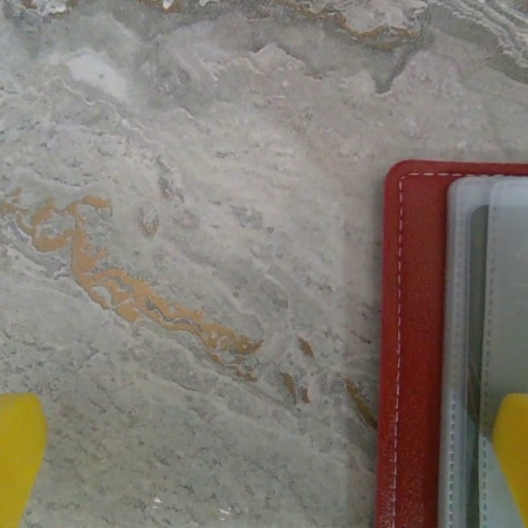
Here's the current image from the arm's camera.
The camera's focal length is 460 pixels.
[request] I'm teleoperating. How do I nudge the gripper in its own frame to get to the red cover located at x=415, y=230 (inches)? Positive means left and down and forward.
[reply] -1.3, -1.2, 1.1
